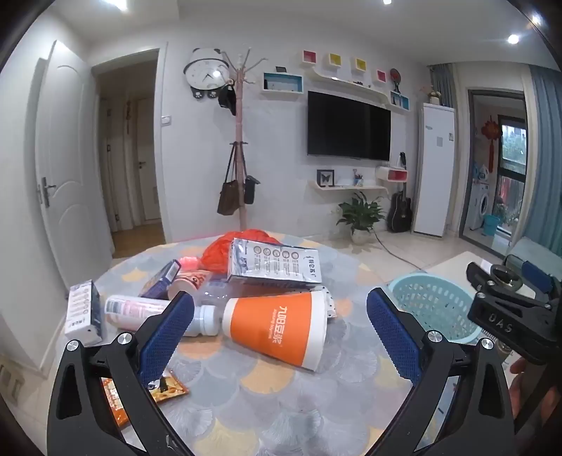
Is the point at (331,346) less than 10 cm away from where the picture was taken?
No
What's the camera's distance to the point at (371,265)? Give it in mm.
Around 1843 mm
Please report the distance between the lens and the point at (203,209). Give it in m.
Around 1.857 m
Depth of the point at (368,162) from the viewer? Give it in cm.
Around 224.5 cm
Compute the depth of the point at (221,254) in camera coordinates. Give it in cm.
Around 33.3 cm
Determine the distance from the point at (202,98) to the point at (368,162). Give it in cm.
Around 186.1 cm
